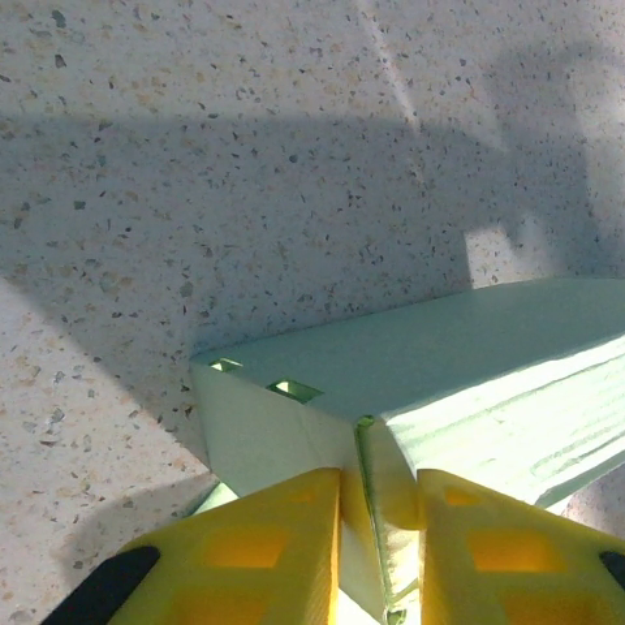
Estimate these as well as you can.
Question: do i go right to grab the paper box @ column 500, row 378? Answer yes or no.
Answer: yes

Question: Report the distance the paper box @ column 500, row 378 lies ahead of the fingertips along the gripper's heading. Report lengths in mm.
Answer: 22

